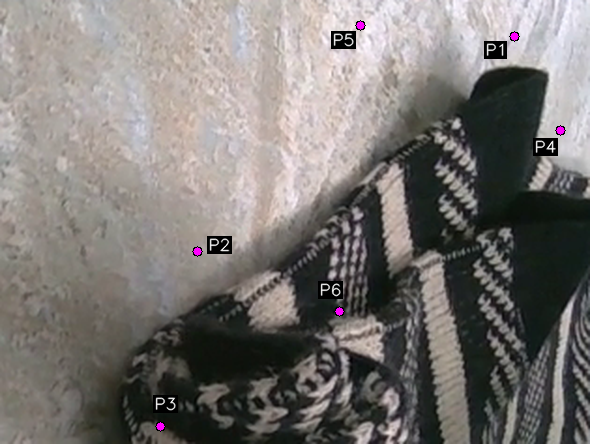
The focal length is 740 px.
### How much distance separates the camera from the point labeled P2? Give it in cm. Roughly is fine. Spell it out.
eleven centimetres

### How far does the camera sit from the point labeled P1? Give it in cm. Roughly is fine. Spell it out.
twenty centimetres

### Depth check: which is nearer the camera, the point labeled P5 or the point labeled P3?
the point labeled P3

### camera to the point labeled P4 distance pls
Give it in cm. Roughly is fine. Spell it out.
twenty-five centimetres

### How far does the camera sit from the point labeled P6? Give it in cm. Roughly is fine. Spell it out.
thirteen centimetres

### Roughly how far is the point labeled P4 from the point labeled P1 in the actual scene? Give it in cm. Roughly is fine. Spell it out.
six centimetres

